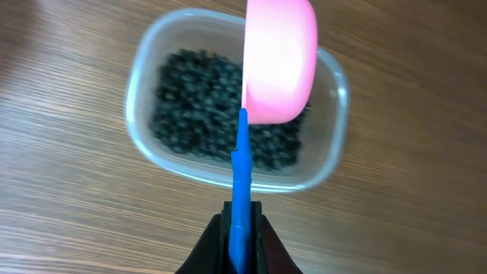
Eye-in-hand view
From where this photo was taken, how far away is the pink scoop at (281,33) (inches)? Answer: 4.4 in
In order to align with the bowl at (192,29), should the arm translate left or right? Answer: left
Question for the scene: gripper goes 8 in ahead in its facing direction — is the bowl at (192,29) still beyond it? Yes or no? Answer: no
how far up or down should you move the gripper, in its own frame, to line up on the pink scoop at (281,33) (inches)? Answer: up: 2.7 in
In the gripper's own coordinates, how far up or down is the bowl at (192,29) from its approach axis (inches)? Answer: up: 2.7 in
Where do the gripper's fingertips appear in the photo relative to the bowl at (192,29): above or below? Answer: below
